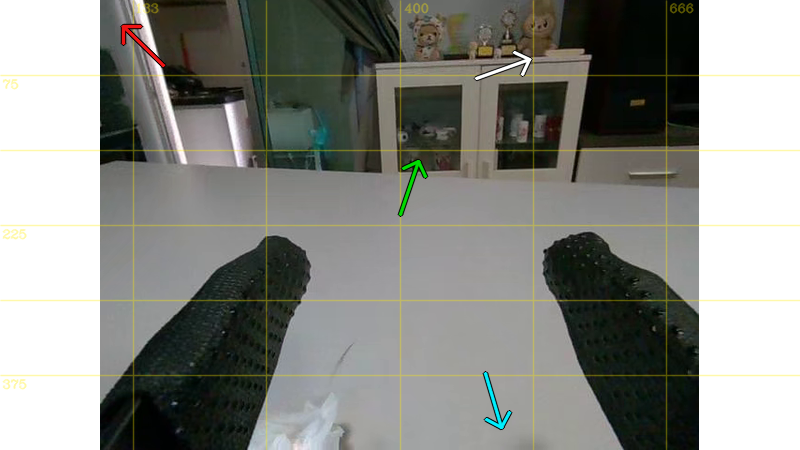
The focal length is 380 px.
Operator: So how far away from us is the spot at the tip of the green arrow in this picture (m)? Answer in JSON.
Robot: {"result_m": 1.213}
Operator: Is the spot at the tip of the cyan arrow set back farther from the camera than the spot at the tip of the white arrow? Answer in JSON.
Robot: {"result": false}
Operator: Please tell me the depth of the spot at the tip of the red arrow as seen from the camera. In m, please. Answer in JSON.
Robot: {"result_m": 1.212}
